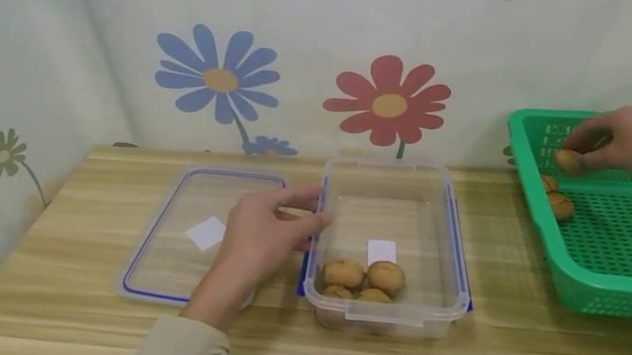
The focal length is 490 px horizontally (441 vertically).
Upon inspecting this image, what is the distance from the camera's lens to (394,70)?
1.806ft

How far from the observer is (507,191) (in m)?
0.634

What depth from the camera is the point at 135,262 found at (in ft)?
1.813

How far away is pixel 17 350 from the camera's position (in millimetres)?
476

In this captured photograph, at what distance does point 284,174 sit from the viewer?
2.144 ft

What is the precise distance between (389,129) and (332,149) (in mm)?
85

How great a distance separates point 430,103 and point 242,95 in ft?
0.756

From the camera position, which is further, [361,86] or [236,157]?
[236,157]

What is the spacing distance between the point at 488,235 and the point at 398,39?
0.876 feet

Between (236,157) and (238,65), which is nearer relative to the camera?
(238,65)

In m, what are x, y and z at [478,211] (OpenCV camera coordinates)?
(0.196, 0.043, 0.609)

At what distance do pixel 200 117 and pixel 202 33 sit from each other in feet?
0.485

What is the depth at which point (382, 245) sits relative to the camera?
57.0cm

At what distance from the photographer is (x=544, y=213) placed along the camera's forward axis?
465 millimetres

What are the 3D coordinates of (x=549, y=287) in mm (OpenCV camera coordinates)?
(237, 121, 529)

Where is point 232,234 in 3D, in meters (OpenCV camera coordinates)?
(-0.074, 0.054, 0.453)

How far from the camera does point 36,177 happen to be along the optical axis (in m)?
0.622

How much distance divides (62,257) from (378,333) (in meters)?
0.348

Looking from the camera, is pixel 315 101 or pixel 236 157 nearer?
pixel 315 101

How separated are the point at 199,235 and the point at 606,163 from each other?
0.441 meters

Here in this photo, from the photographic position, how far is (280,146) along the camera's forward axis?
0.675m
